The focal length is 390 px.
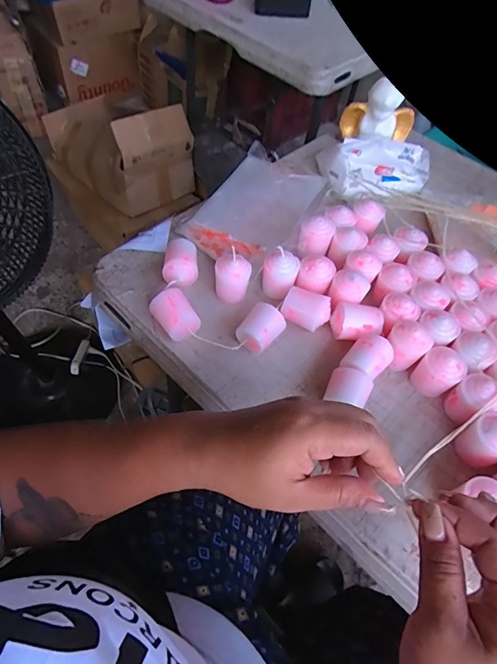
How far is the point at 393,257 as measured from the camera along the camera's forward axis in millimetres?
471

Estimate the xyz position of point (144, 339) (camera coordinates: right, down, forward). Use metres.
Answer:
(-0.115, 0.010, 0.427)

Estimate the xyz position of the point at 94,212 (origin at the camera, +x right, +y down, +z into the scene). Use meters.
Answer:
(-0.547, -0.417, 1.386)

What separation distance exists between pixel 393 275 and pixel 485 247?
0.523 feet

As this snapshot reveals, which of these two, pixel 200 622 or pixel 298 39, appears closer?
pixel 200 622

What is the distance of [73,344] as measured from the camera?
1202 millimetres

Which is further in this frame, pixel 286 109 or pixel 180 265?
pixel 286 109

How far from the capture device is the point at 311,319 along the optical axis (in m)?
0.414

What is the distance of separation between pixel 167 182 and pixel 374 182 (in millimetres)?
906

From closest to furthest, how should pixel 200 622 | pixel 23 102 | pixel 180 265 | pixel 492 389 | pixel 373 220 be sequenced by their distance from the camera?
pixel 200 622 → pixel 492 389 → pixel 180 265 → pixel 373 220 → pixel 23 102

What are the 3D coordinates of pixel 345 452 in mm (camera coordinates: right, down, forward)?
(56, 70, 229)

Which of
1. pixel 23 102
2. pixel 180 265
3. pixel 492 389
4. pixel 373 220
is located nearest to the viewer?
pixel 492 389

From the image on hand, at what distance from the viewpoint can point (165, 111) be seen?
119.7cm

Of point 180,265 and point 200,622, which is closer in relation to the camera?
point 200,622

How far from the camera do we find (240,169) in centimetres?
57.6

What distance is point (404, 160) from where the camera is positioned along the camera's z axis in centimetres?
57.3

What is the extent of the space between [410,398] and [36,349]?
3.793 feet

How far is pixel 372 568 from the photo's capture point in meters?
0.330

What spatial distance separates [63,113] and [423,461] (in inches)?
66.24

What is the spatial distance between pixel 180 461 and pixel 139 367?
0.808 metres

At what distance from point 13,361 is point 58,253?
0.540 metres

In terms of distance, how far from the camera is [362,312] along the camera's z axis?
1.365ft

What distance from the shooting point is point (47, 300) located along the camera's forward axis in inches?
54.59
